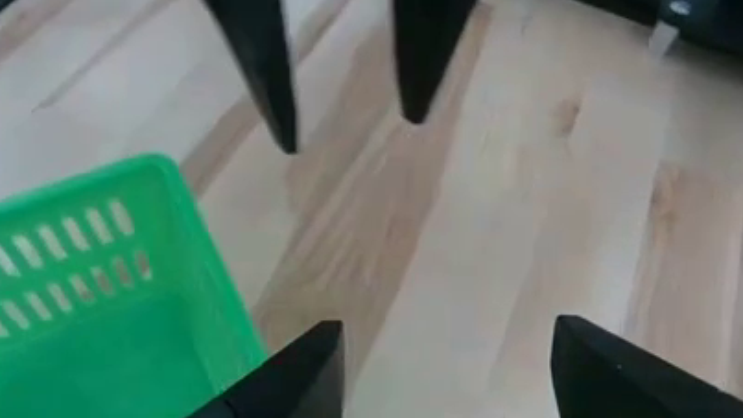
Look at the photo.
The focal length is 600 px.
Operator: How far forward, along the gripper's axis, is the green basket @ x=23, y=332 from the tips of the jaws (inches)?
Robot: 3.2
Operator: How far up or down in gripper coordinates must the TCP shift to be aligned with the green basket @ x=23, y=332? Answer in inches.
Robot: down 1.7
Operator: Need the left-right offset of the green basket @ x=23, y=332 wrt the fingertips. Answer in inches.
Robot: left 5.3
